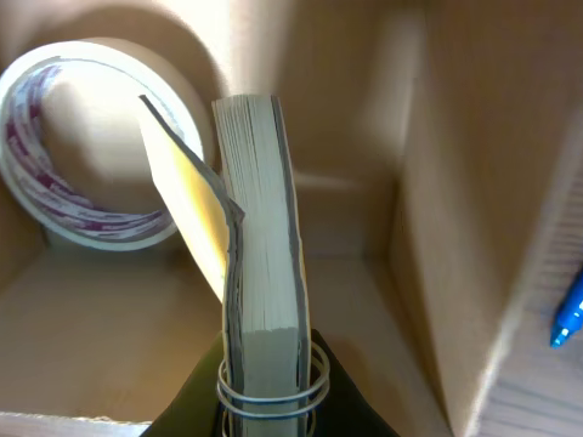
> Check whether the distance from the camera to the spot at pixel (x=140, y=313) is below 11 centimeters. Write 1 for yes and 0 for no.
0
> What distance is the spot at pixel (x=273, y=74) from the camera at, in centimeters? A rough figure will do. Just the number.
16
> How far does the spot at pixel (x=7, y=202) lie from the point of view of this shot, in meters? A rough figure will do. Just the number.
0.17
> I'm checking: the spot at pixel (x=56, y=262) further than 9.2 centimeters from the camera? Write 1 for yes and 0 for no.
1
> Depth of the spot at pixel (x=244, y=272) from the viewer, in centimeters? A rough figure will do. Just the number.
7
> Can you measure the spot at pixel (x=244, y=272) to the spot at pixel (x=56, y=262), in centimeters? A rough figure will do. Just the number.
17
